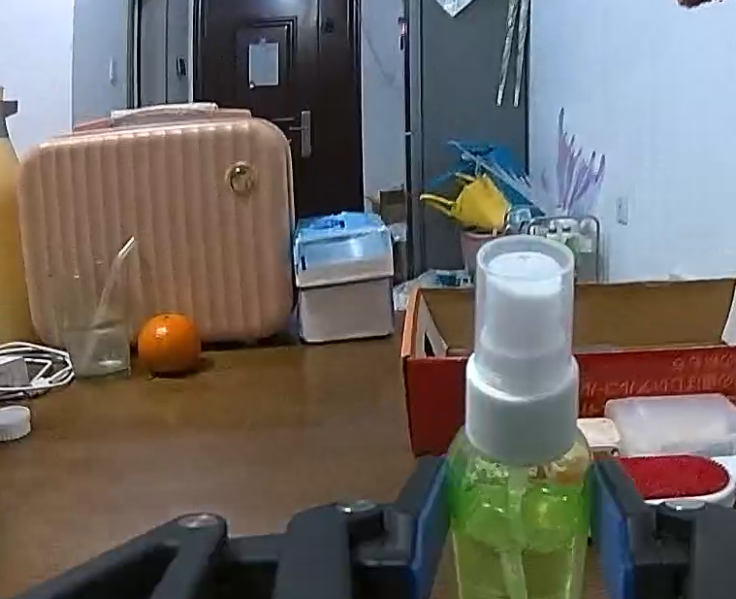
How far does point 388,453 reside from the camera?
49.7cm

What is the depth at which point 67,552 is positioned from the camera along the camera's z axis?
38.3cm

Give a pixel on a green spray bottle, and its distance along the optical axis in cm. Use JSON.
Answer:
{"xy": [520, 522], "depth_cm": 12.7}

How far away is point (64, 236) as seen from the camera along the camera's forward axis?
2.364ft

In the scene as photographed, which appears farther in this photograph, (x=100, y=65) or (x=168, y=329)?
(x=100, y=65)

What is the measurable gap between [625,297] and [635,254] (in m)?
1.480

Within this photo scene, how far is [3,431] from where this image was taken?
539 mm

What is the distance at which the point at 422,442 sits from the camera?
483 millimetres

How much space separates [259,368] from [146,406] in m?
0.127

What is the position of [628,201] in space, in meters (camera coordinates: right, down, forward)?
(0.779, -0.299, 2.070)

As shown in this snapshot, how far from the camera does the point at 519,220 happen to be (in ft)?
8.563

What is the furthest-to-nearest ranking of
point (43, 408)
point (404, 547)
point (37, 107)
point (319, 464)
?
point (37, 107)
point (43, 408)
point (319, 464)
point (404, 547)

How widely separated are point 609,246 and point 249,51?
3422 mm

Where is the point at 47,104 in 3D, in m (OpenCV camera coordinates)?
(-1.352, -0.773, 2.702)

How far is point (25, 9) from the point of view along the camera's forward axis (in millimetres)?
2620

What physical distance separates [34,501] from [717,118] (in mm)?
1548

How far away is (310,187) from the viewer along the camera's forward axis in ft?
16.552

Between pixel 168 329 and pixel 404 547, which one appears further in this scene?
pixel 168 329
